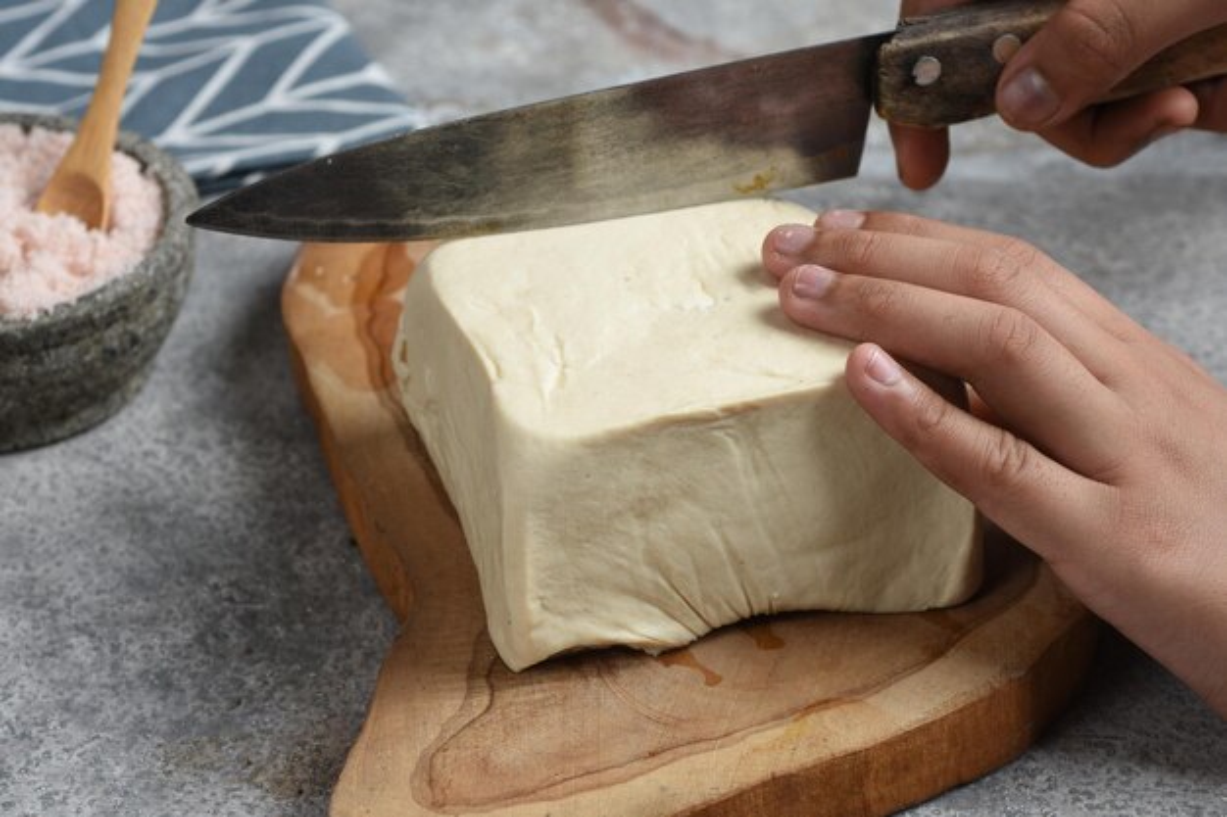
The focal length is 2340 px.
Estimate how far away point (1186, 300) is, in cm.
69.5
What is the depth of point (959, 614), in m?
0.553
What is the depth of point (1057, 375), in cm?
52.4
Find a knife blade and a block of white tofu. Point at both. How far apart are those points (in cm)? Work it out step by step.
Knife blade: pixel (583, 155), depth ~ 57.6 cm
Block of white tofu: pixel (657, 441), depth ~ 52.5 cm
Offset across the image ~ 7.2 cm
Depth offset = 57.6 - 52.5 = 5.1 cm
Distance = sqrt(offset across the image**2 + depth offset**2) = sqrt(7.2**2 + 5.1**2) = 8.8 cm
